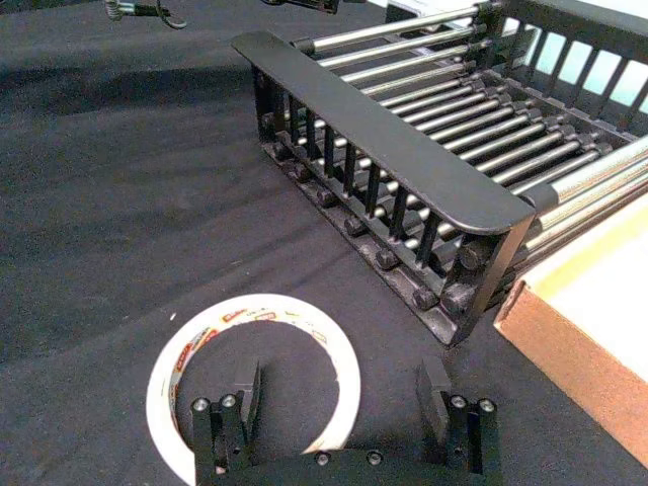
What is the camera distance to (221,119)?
361mm

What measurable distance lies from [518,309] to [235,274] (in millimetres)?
152

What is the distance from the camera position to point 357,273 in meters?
0.235

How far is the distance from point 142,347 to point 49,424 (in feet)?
0.157

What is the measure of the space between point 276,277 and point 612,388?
6.57 inches

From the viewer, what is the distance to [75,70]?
437 millimetres

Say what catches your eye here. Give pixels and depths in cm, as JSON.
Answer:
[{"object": "white tape", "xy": [347, 381], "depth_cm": 17.8}]

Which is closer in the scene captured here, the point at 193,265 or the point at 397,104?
the point at 193,265

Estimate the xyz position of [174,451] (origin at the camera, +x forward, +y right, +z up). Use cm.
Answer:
(15.7, -6.0, -8.0)

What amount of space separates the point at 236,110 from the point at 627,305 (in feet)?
1.104

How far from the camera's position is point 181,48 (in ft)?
1.587

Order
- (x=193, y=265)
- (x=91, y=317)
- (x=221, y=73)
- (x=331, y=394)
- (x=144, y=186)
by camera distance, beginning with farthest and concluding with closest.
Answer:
(x=221, y=73) → (x=144, y=186) → (x=193, y=265) → (x=91, y=317) → (x=331, y=394)

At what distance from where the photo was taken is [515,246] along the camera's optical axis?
0.151 metres

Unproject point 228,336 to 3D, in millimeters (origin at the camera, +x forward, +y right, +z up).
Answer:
(205, -50, -45)

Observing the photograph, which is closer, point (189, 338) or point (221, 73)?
point (189, 338)

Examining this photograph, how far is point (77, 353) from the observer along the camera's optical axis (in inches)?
7.76

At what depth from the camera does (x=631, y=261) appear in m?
0.240

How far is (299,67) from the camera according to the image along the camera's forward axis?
0.738 ft
